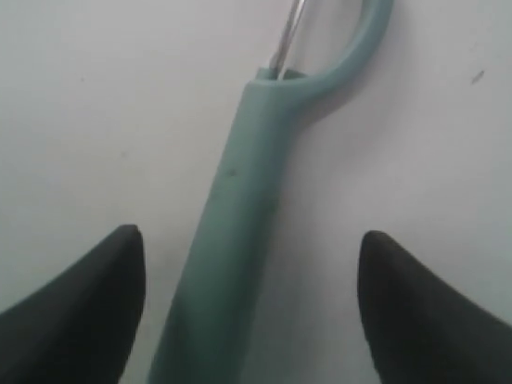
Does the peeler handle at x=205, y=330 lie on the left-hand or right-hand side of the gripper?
It's left for the peeler handle at x=205, y=330.
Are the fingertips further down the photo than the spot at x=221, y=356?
No.
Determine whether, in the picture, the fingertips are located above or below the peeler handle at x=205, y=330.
In the picture, the fingertips are above the peeler handle at x=205, y=330.
